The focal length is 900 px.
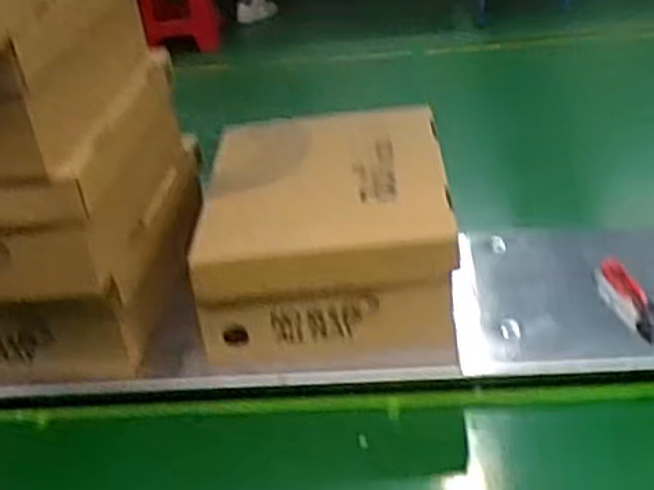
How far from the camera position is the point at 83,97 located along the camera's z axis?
0.74 m

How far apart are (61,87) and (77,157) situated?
0.185 ft

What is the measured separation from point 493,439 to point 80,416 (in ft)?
1.28

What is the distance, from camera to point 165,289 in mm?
903

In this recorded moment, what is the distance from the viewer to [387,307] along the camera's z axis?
814 millimetres

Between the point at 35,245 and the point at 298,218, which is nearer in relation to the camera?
the point at 35,245

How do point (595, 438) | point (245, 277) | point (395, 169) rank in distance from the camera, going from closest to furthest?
1. point (595, 438)
2. point (245, 277)
3. point (395, 169)

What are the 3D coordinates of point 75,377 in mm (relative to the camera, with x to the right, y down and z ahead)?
(-251, 132, 897)

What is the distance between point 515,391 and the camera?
0.80 meters

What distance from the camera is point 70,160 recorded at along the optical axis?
0.71 m

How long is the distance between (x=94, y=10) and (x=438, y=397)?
0.46 m

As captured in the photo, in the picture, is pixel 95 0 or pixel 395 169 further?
pixel 395 169

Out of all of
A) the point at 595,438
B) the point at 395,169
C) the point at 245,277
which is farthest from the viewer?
the point at 395,169

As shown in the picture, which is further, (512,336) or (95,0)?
(512,336)

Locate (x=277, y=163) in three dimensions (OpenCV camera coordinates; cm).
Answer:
(-5.0, -8.3, 91.6)

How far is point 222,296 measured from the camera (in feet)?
2.64

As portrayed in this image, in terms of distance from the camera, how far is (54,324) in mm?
843

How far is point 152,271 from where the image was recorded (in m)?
0.88

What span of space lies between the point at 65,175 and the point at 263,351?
0.25 metres

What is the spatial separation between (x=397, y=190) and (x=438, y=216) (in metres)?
0.07

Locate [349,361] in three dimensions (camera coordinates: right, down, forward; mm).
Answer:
(21, 109, 842)

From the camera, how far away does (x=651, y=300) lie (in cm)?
87.0

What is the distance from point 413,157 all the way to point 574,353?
0.25 metres
